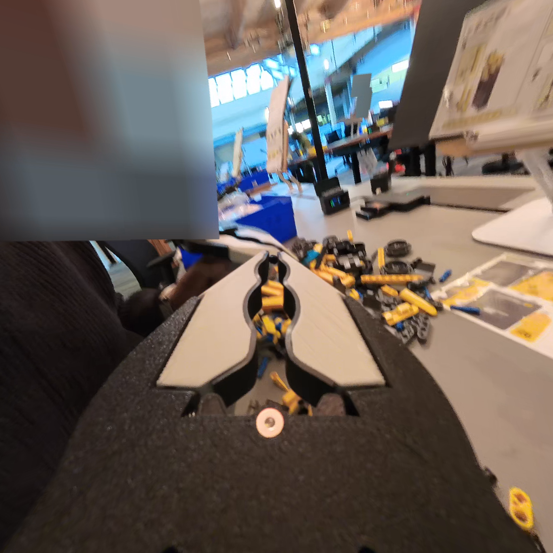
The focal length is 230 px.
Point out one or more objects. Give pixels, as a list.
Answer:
- small black pin [272, 259]

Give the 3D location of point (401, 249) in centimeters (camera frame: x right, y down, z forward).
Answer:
(19.2, -4.1, 35.7)

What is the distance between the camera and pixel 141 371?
67 mm

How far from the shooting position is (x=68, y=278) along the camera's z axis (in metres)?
0.20

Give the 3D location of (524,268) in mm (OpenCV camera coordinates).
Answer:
(278, -10, 261)

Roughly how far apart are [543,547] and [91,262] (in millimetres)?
377

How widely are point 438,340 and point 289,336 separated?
20.6 centimetres

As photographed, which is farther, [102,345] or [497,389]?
[102,345]

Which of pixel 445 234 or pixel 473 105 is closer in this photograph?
pixel 473 105

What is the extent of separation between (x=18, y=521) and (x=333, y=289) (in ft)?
0.79

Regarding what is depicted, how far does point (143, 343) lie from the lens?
0.07m

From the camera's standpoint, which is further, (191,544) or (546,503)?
(546,503)

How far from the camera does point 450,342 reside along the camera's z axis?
21.2cm

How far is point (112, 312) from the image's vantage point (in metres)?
0.26

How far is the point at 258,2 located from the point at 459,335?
6421mm

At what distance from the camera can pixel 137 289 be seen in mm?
2826

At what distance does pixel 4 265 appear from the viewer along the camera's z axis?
163 millimetres

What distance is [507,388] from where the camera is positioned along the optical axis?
16.7cm
